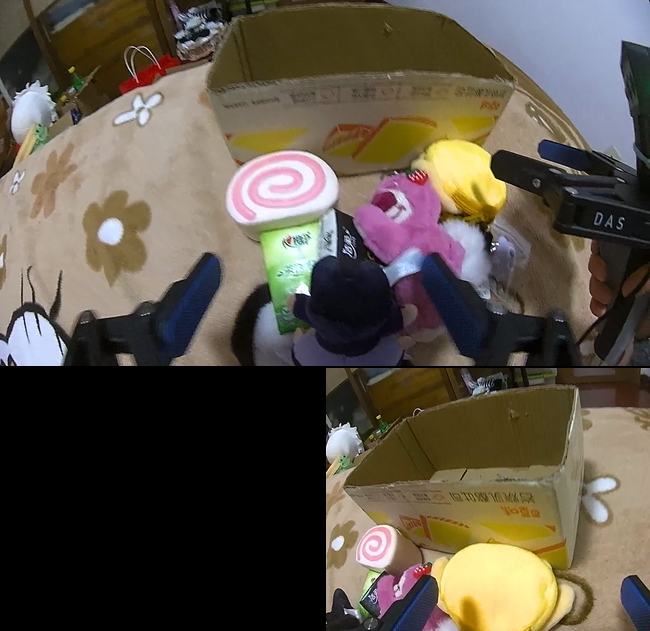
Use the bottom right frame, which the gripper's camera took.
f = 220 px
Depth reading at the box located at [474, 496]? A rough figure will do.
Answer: 133 millimetres
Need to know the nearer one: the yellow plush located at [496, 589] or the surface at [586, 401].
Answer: the yellow plush located at [496, 589]
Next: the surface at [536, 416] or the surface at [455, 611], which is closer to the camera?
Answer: the surface at [455, 611]
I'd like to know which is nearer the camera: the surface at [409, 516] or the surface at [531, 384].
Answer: the surface at [409, 516]
